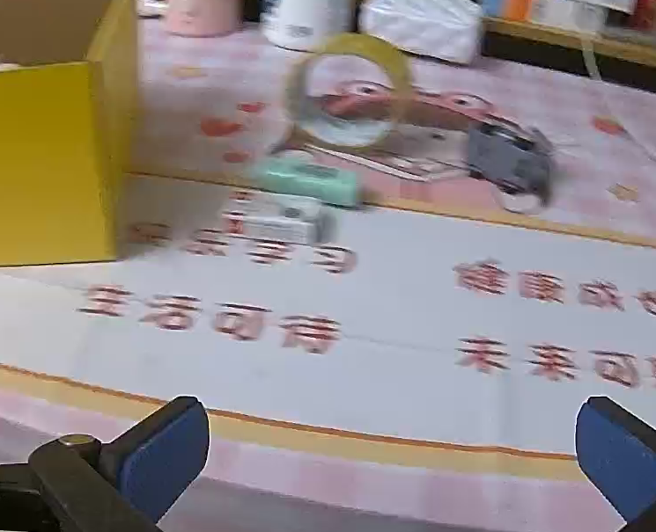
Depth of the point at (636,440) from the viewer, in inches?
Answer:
4.1 inches.
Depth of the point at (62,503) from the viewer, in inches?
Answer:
2.9 inches.
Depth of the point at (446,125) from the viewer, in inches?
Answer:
21.4 inches.
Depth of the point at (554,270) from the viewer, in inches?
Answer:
15.3 inches.
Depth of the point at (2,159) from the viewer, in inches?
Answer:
12.2 inches.
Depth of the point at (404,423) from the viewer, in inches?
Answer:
11.3 inches.
